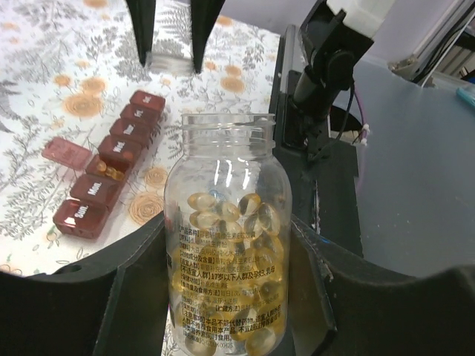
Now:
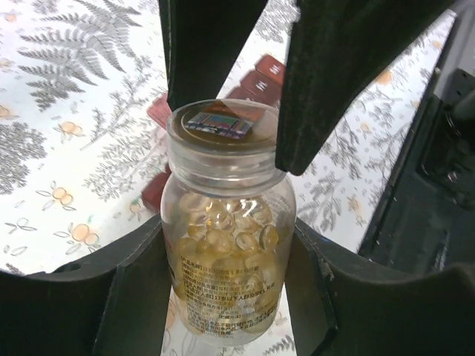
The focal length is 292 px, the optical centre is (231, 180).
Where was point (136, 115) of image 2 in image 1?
[34, 163]
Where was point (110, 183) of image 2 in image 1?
[22, 224]
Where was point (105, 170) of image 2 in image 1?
[14, 214]
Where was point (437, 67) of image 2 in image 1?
[278, 72]
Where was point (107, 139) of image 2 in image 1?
[9, 189]
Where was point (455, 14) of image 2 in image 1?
[280, 35]
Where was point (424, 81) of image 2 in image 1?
[271, 84]
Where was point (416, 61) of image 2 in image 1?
[260, 71]
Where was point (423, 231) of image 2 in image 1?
[298, 186]
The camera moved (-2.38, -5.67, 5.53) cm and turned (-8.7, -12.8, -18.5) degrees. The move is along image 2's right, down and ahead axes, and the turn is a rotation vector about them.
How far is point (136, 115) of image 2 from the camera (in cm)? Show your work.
In image 1: (34, 163)
Lens distortion: small
Corrected for the turn = (34, 163) rotated by (8.7, 12.8, 18.5) degrees = (133, 75)
Disparity in y = 75 - 115 = -40 px
Pixels from centre = 75 - 180 = -105 px
Depth = (focal length × move down - pixels from centre × move ahead) / disparity = (292 × (-5.67) - (-105) × 5.53) / (-40) = (-1655.64 - (-580.65)) / (-40) = -1074.99 / (-40) = 26.9 cm
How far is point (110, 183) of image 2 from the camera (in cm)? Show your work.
In image 1: (22, 224)
Lens distortion: small
Corrected for the turn = (22, 224) rotated by (8.7, 12.8, 18.5) degrees = (111, 127)
Disparity in y = 127 - 183 = -56 px
Pixels from centre = 127 - 180 = -53 px
Depth = (focal length × move down - pixels from centre × move ahead) / disparity = (292 × (-5.67) - (-53) × 5.53) / (-56) = (-1655.64 - (-293.09)) / (-56) = -1362.55 / (-56) = 24.3 cm
